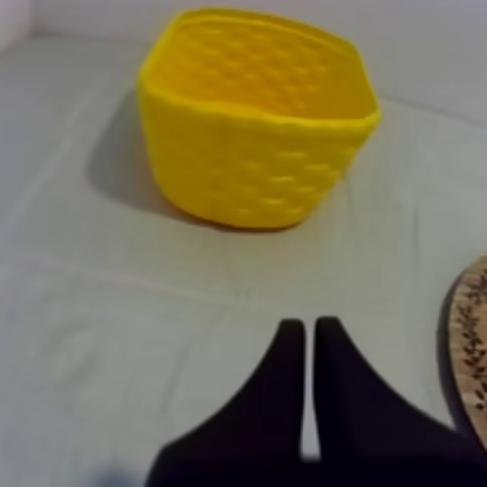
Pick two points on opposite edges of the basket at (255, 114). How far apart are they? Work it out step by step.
Physical span ≈ 17.9 cm
Edges: (136, 90), (360, 150)
Span in pixels = sqrt((360 - 136)^2 + (150 - 90)^2) = 232 px
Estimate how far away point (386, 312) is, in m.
0.396
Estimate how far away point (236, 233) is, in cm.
42.9
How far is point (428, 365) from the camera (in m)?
0.363
